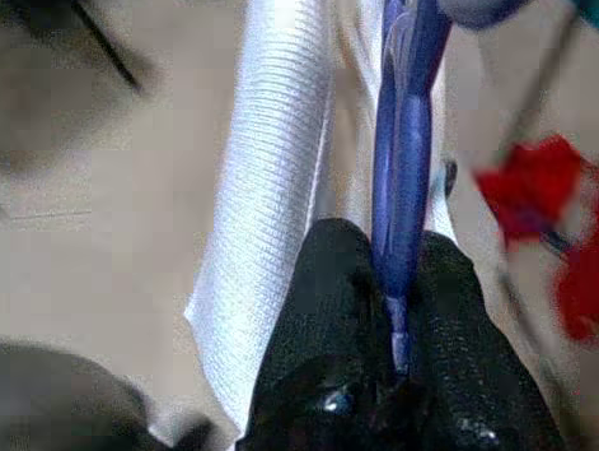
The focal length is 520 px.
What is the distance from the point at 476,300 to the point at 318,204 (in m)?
0.05

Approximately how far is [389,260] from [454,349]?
0.63 inches

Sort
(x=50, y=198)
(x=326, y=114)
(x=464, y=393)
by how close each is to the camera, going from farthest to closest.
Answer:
(x=50, y=198) → (x=326, y=114) → (x=464, y=393)

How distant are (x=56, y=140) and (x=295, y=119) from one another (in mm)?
984

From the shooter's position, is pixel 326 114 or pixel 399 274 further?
pixel 326 114

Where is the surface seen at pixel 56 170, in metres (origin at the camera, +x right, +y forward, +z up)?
(-0.432, 0.944, 0.100)

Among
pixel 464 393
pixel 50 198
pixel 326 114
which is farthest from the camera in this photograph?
pixel 50 198

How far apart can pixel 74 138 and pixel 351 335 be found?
1015mm

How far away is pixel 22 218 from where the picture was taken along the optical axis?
916 millimetres

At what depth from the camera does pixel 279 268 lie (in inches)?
4.14

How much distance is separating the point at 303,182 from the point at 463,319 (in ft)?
0.17

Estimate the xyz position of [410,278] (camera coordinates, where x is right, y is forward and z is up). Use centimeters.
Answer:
(1.6, 7.3, -0.8)

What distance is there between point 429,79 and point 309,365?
0.124 ft

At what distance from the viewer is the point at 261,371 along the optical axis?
64 mm

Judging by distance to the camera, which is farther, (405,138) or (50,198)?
(50,198)

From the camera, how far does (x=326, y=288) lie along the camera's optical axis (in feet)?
0.23

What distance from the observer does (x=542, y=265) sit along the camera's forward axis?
0.84m

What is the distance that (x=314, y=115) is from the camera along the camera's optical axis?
0.355 ft

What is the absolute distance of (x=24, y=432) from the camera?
1.140 feet

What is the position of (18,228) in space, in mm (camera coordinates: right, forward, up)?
(-478, 909, -4)

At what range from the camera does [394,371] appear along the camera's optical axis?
6.6 centimetres

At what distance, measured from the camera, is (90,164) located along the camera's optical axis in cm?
94.2

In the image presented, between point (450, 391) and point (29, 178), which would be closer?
point (450, 391)
